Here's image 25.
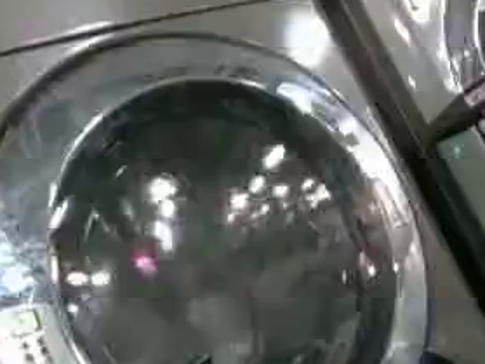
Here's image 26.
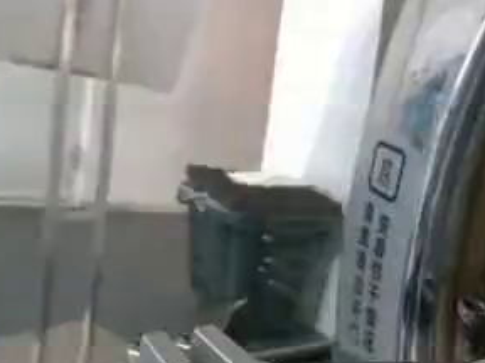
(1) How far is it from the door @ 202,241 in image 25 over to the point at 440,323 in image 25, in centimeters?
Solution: 32.8 centimeters.
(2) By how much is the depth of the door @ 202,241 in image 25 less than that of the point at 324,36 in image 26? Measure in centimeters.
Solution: 99.0 centimeters.
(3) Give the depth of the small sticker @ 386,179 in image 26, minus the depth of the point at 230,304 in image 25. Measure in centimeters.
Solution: -45.3 centimeters.
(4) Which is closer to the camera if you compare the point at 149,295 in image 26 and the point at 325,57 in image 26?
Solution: The point at 325,57 in image 26.
